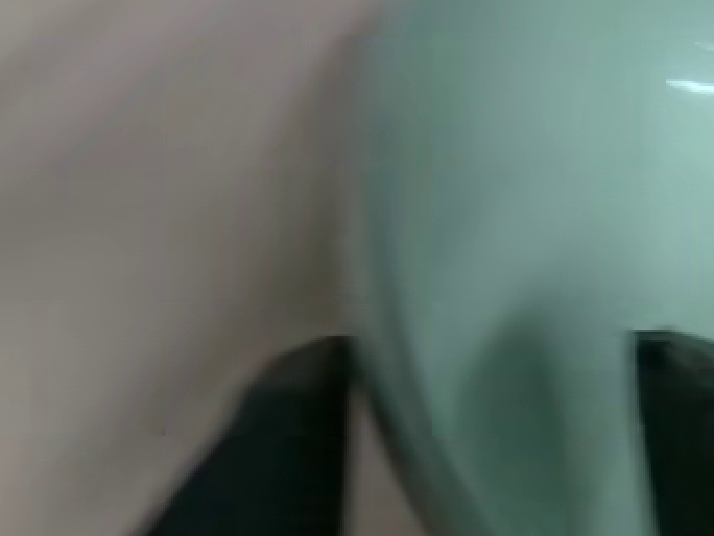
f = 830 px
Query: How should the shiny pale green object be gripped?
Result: Gently, by its rim
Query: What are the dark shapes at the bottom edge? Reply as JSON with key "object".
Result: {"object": "gripper fingers"}
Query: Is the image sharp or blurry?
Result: Blurry
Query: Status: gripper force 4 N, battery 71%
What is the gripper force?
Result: 4 N
Query: How far is the bowl at x=704, y=184 from where the picture was taken, in mm? Roughly is fine.
Result: 141 millimetres
